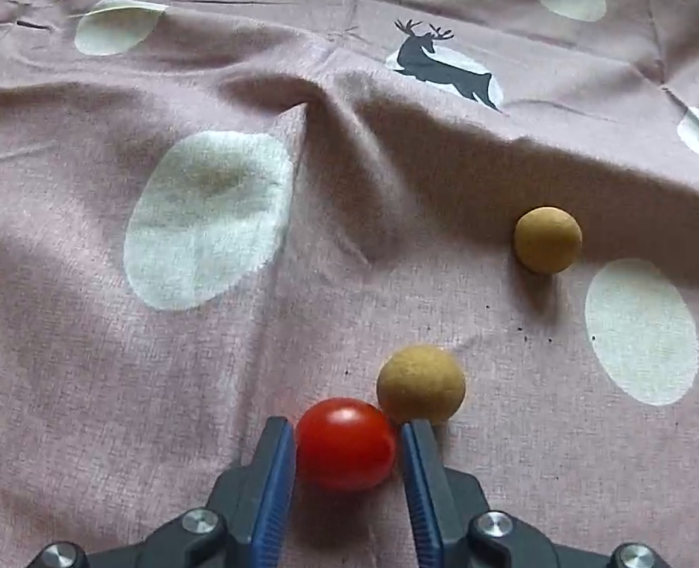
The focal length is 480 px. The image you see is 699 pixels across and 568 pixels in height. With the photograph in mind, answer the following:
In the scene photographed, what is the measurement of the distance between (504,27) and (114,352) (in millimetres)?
311

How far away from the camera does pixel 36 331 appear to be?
13.7 cm

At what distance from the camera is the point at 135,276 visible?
0.475ft

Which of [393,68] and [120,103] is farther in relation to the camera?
[393,68]

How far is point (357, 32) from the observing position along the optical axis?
0.256m

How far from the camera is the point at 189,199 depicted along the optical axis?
0.153 metres

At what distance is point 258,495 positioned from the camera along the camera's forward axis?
8.4 centimetres

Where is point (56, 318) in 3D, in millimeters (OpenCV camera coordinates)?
(-99, 10, 138)

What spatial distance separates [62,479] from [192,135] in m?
0.123

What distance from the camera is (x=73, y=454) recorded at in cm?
11.3

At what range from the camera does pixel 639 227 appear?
18.8 cm

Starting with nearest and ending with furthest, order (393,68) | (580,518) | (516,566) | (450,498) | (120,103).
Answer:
(516,566) < (450,498) < (580,518) < (120,103) < (393,68)

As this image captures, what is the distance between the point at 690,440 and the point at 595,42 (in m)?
0.289

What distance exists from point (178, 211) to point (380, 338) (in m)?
0.082

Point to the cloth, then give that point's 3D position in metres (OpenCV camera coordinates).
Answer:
(122,351), at (-0.068, 0.019, 0.129)

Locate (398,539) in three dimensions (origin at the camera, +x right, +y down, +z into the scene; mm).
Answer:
(14, 75, 124)

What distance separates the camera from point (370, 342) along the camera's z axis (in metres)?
0.158

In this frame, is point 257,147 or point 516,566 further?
point 257,147
